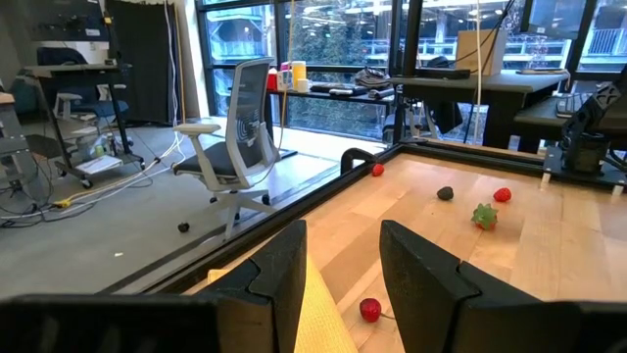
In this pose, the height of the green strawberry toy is 0.031 meters.
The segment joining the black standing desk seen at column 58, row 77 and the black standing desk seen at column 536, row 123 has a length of 3.299 meters.
